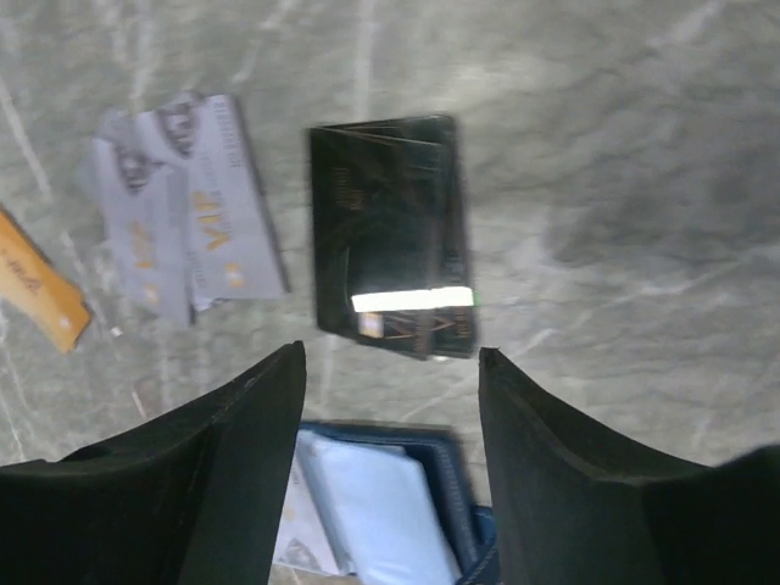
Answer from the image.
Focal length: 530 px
How far forward must the end effector still travel before its fingertips draw even with the silvery VIP card located at (189, 133) (cm)? Format: JSON
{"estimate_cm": 10.6}
Say whether the arm needs to shift left or right to align with the silvery VIP card located at (189, 133). Format: JSON
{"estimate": "left"}
